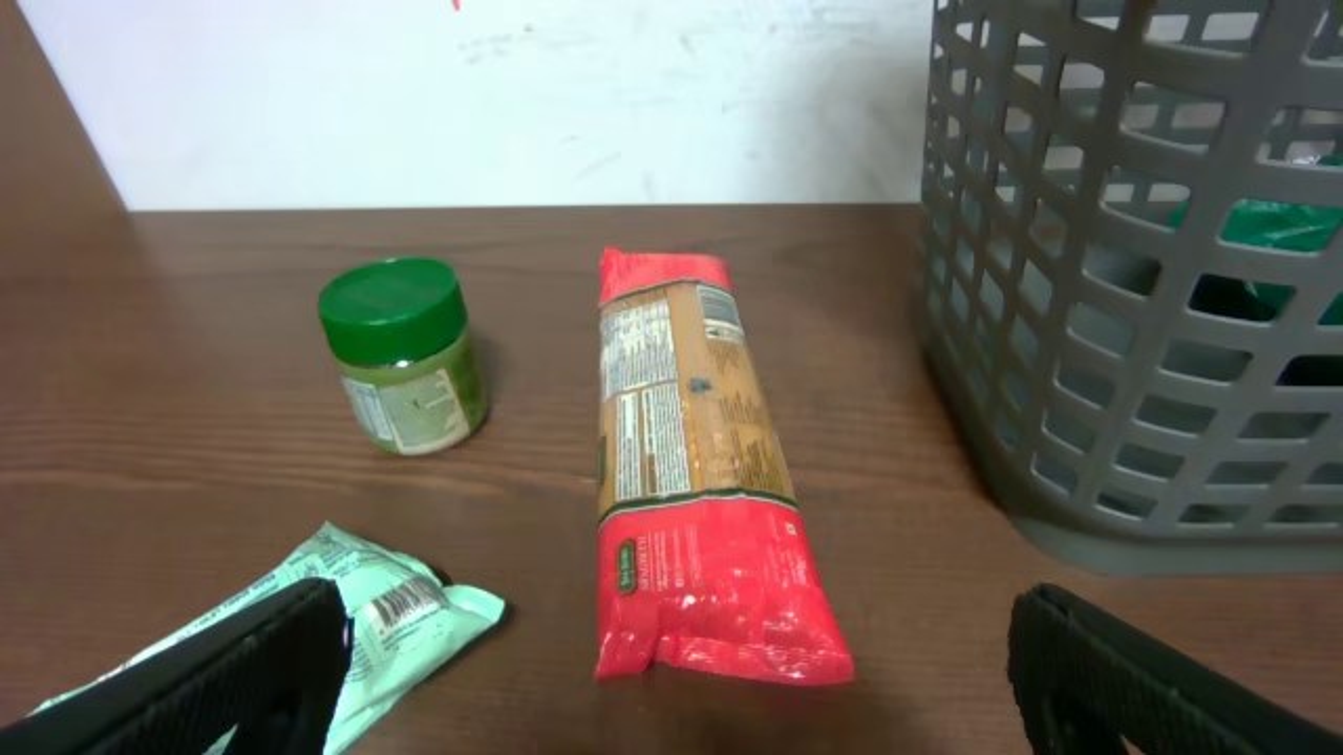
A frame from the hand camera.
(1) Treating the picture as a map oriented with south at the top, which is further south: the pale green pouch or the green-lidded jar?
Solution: the green-lidded jar
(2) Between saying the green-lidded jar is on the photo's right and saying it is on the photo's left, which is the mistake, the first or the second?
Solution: the first
